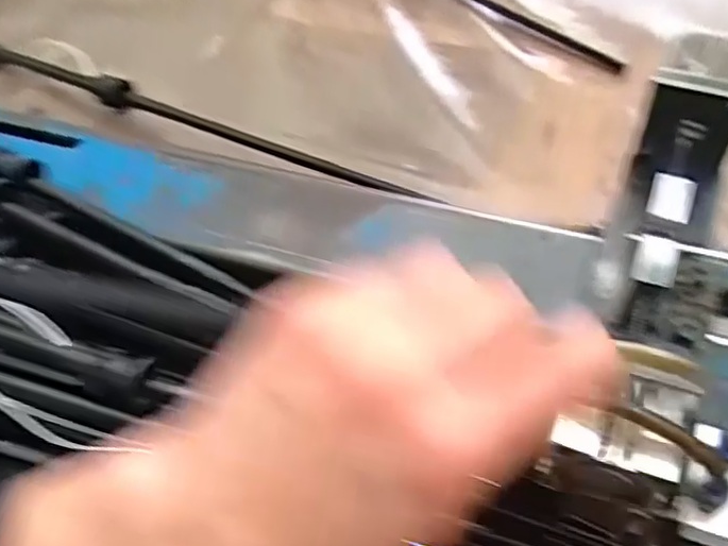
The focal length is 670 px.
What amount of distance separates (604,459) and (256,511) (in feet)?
0.492

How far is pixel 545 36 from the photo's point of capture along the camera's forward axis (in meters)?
0.637

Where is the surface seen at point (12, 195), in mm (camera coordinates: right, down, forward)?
(-213, -41, 454)

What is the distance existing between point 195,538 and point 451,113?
0.483 metres

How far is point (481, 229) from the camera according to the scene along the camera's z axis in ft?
1.398

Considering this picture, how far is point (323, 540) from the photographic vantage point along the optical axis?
16.3 centimetres

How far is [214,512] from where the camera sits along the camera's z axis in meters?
0.171

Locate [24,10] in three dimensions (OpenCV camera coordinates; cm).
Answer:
(-31.3, -23.6, 72.8)

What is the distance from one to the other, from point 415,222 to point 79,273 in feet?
0.668

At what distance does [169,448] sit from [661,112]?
31.6 centimetres

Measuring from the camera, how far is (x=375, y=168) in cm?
59.1

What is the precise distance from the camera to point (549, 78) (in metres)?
0.596

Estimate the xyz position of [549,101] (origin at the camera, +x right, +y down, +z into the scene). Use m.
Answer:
(0.158, -0.137, 0.581)

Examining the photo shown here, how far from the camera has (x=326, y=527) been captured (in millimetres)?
162

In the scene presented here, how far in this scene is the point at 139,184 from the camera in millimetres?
487

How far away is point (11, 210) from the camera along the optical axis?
0.449 m
